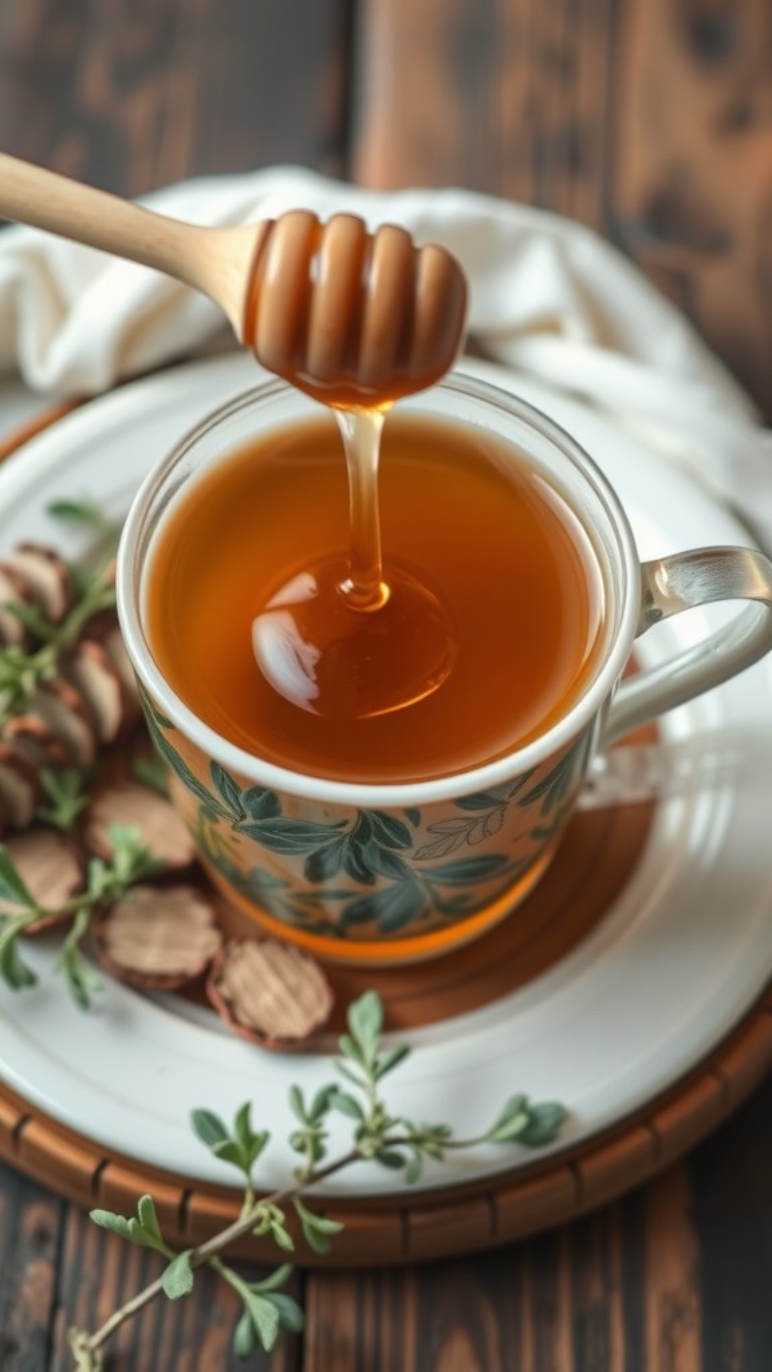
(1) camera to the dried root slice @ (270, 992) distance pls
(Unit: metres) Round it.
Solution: Around 0.43 metres.
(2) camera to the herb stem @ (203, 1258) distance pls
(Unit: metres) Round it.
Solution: Around 0.41 metres.
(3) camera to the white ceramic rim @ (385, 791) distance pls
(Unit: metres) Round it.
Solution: Around 0.38 metres.
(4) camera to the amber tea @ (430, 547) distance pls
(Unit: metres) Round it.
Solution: Around 0.44 metres.
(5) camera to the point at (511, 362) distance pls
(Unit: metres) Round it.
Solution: Around 0.52 metres.
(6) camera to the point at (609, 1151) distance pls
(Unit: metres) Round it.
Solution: Around 0.42 metres.
